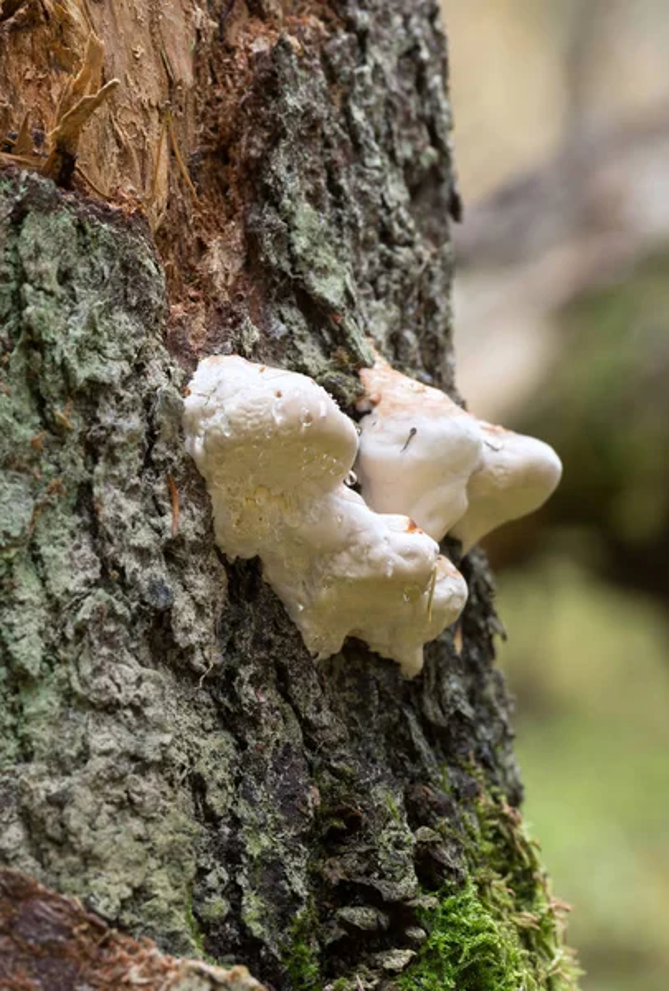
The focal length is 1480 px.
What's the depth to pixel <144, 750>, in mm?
The camera is 378 millimetres from pixel <144, 750>.
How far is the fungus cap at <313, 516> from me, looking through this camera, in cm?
It's roughly 41.5 centimetres from the lens.
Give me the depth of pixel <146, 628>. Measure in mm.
392 millimetres, roughly.
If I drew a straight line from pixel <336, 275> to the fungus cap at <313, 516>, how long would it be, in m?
My estimate is 0.094 metres.
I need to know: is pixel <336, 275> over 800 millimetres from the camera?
No.
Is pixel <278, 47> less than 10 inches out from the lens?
No.
